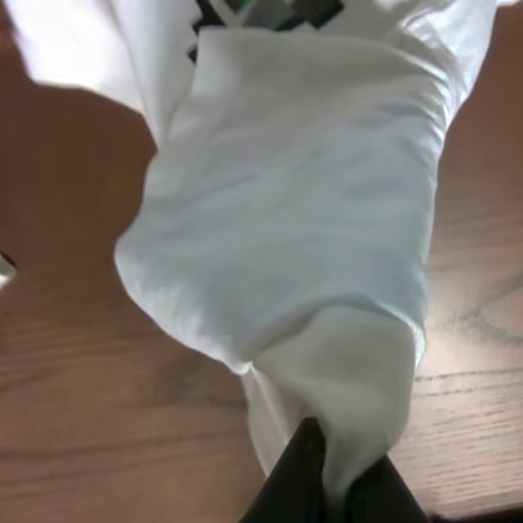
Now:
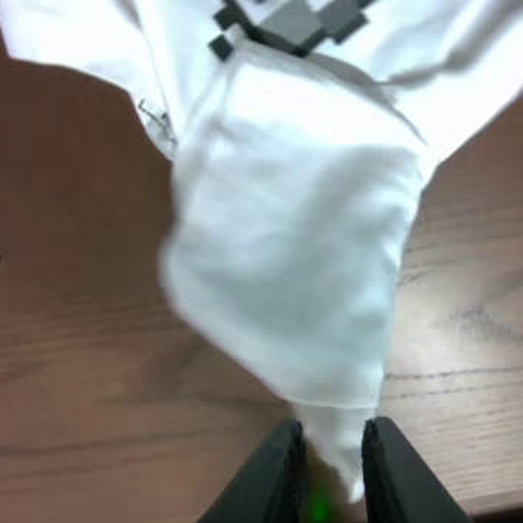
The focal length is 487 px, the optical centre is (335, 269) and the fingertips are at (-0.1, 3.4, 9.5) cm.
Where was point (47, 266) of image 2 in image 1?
[62, 276]
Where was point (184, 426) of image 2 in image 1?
[193, 429]
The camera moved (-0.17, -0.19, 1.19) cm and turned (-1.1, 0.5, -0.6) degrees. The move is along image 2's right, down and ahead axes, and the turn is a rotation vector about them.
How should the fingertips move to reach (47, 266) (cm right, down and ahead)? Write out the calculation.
Same point in image 1: (62, 276)
Lens distortion: small
With the camera's turn undone = (62, 276) rotated by (1.1, -0.5, 0.6) degrees = (56, 264)
Parallax in x = 56 - 47 = 9 px, too small to triangulate
Depth ~ 28.1 cm
Right of the camera ~ -16.8 cm
Down from the camera ~ -0.2 cm
Offset = (right, down, depth) - fingertips = (-16.8, -0.2, 28.1) - (-0.1, 3.4, 9.5) = (-16.7, -3.6, 18.6) cm
Between the fingers? no
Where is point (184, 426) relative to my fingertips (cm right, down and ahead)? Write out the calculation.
Same point in image 1: (193, 429)
Lens distortion: small
With the camera's turn undone = (193, 429) rotated by (1.1, -0.5, 0.6) degrees = (188, 418)
Parallax in y = 418 - 426 = -8 px, too small to triangulate
Depth ~ 32.2 cm
Right of the camera = (x - centre x) * depth / focal length = (184 - 335) * 32.2 / 487 = -10.0 cm
Down from the camera = (y - centre y) * depth / focal length = (426 - 269) * 32.2 / 487 = 10.4 cm
Offset = (right, down, depth) - fingertips = (-10.0, 10.4, 32.2) - (-0.1, 3.4, 9.5) = (-9.9, 7.0, 22.7) cm
Between the fingers? no
